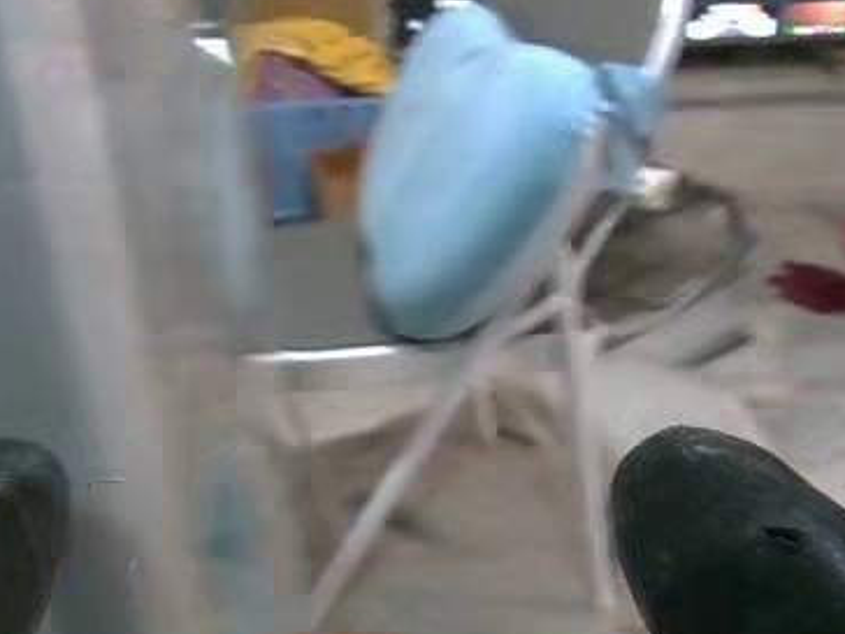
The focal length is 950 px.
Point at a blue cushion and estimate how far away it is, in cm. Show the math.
Pixel: (477, 149)
Opposite edges: (375, 299), (558, 51)
Span in pixels = √((558 - 375)² + (299 - 51)²) = 308 px
Actual span ≈ 28.0 cm
Distance = focal length × actual span / span in pixels = 950 × 28.0 / 308 = 86.4 cm
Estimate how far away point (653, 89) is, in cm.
82.9
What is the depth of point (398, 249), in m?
0.95
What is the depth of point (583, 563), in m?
1.24
